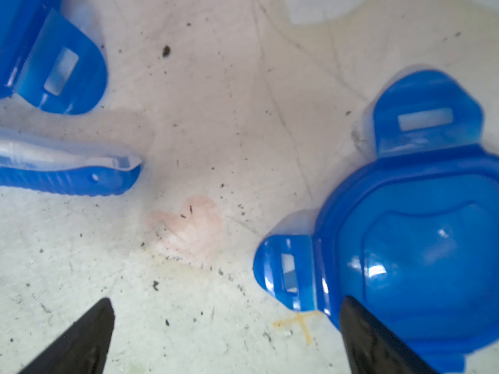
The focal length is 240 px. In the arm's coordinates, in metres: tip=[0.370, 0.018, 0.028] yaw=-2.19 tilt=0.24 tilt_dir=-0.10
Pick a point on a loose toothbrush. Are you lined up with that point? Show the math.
Loose toothbrush: at (17, 166)
Spot straight below the gripper: (231, 274)
Offset right in the picture ~ -0.086 m
Offset up in the picture ~ 0.050 m
Picture right, in the arm's axes = (cos(yaw), sin(yaw)) = (cos(-2.19), sin(-2.19)) = (-0.580, -0.814)
Picture up, in the arm's axes = (-sin(yaw), cos(yaw)) = (0.814, -0.580)
Move = offset right * picture right + offset up * picture up = -0.086 * (-0.580, -0.814) + 0.050 * (0.814, -0.580) = (0.091, 0.041) m
Goal = tip + move = (0.370, 0.018) + (0.091, 0.041) = (0.461, 0.059) m
Distance to move = sqrt(0.091**2 + 0.041**2) = 0.100 m
Lined up (within 0.02 m)? 0.100 >= 0.02, so no
